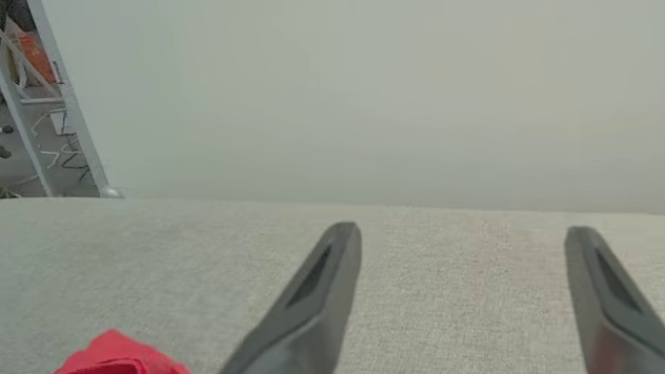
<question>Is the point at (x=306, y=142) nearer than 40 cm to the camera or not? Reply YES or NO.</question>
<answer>NO.</answer>
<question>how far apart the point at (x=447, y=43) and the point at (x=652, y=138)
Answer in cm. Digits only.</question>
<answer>27.1</answer>
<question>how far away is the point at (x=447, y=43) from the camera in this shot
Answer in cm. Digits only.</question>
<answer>61.0</answer>
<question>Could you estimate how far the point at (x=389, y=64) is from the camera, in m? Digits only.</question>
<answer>0.654</answer>
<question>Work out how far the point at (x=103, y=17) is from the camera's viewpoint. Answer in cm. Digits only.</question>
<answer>80.8</answer>
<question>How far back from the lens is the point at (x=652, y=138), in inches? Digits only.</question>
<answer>21.8</answer>
